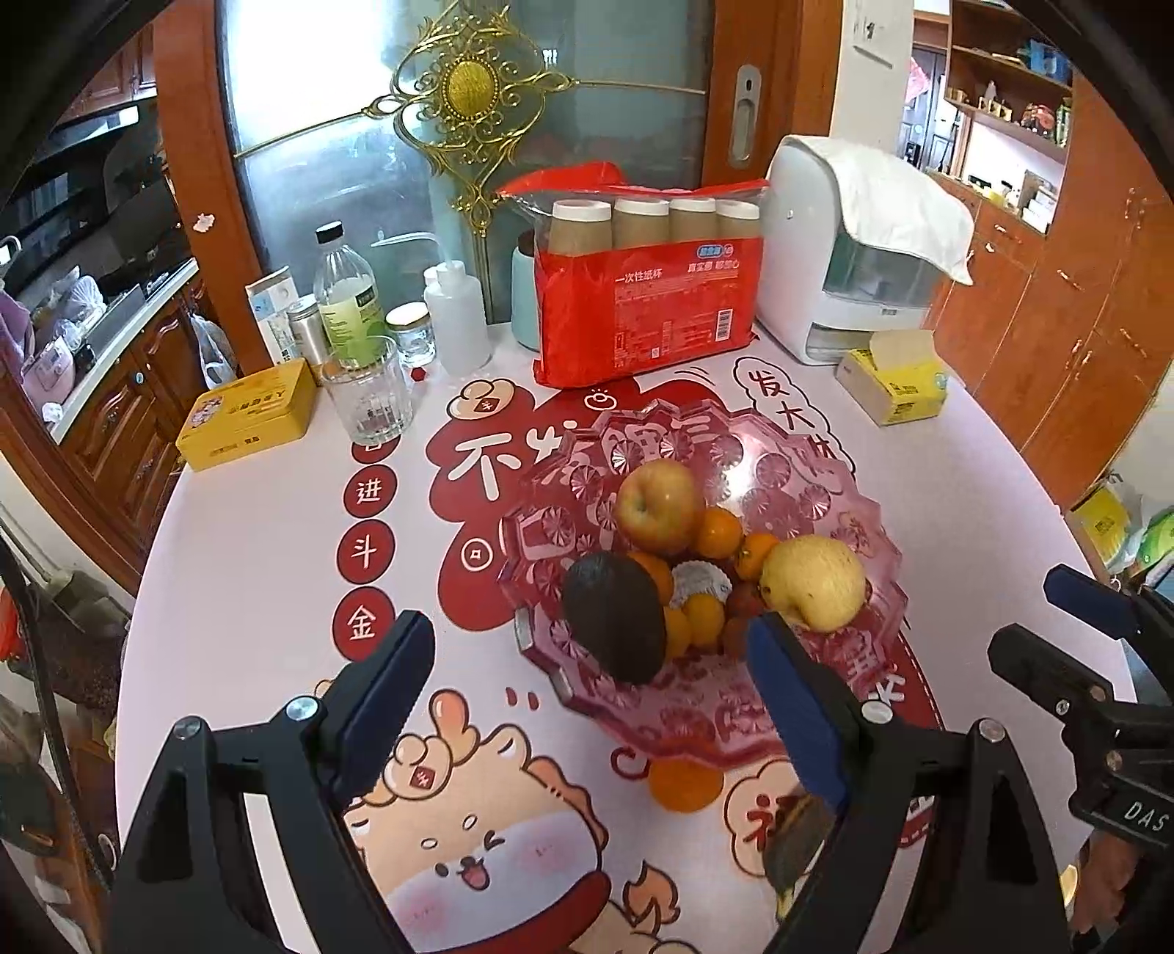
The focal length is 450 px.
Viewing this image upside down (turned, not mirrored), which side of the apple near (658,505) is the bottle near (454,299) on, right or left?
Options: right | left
right
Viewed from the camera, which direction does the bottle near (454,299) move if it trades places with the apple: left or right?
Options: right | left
right
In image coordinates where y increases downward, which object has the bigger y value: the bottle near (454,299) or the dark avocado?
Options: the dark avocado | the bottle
the dark avocado
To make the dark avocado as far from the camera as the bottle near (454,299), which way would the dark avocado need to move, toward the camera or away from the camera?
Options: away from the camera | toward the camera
away from the camera
